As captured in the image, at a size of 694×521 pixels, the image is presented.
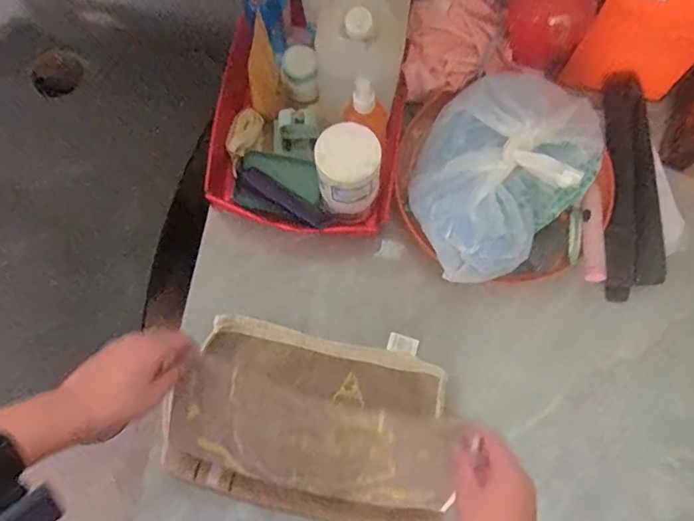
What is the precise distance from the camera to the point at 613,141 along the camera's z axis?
71.7cm

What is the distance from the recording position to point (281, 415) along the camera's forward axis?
2.189 ft

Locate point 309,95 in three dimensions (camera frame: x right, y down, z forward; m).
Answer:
(-0.054, -0.239, 0.744)

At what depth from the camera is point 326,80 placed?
2.083ft

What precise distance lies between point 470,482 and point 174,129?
0.830m

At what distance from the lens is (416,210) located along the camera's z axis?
25.87 inches

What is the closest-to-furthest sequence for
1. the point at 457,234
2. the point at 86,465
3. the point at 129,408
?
the point at 129,408
the point at 457,234
the point at 86,465

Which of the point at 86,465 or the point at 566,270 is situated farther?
the point at 86,465

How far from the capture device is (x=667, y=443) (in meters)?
0.663

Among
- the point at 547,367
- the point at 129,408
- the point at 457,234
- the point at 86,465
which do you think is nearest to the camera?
the point at 129,408

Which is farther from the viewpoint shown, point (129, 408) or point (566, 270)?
point (566, 270)

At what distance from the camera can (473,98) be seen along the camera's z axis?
26.04 inches

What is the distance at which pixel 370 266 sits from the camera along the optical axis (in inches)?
28.28

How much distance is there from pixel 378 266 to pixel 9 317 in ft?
2.083

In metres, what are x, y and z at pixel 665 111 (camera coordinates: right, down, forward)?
(0.461, -0.216, 0.745)

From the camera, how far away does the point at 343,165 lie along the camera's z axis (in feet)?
1.957

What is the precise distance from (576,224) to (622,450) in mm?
294

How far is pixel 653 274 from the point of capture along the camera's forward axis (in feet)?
2.225

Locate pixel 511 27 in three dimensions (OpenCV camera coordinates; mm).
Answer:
(213, -303, 669)

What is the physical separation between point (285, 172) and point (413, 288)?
23.5 centimetres

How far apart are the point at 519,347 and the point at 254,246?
0.389 meters

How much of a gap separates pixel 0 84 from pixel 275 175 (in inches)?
17.55

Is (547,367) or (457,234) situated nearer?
(457,234)
